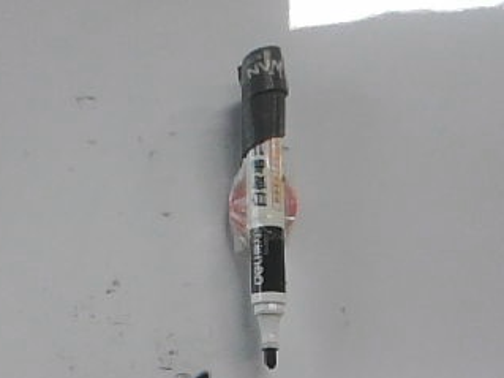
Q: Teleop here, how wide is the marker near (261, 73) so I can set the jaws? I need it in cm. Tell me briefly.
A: 1.6 cm or so.
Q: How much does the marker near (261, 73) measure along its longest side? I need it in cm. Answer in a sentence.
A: My estimate is 13.9 cm.
